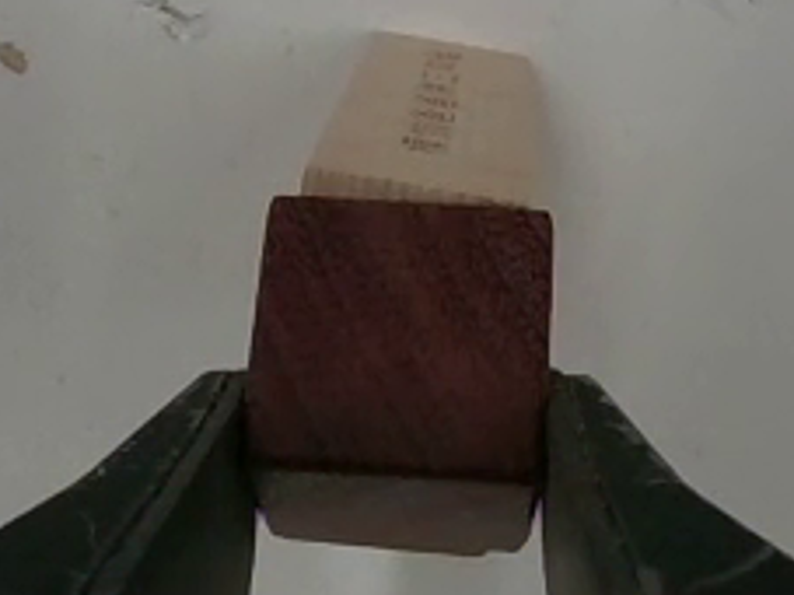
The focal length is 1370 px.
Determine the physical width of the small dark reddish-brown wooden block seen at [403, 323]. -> About 29 mm, judging by the image.
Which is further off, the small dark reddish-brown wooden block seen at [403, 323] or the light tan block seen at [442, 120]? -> Looks like the light tan block.
